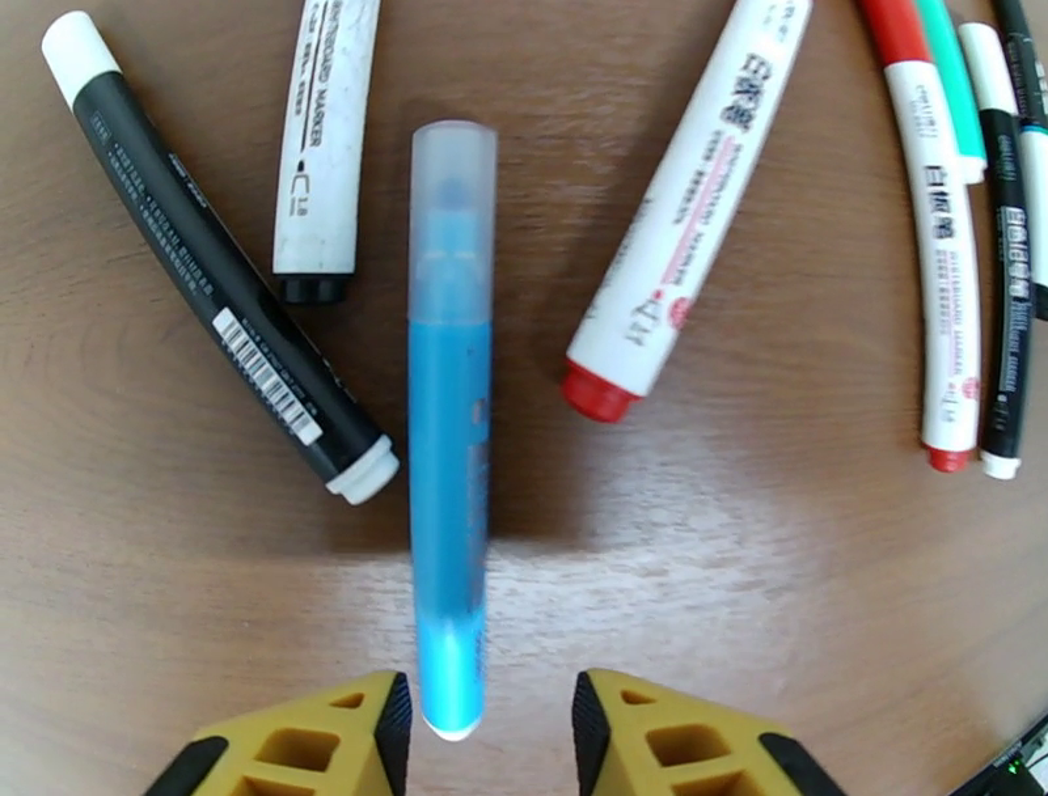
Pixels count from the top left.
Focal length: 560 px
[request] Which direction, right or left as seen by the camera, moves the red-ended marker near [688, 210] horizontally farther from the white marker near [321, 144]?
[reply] right
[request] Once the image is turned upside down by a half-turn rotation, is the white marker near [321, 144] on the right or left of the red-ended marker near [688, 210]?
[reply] right
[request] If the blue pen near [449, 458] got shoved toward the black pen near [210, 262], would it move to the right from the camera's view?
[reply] no
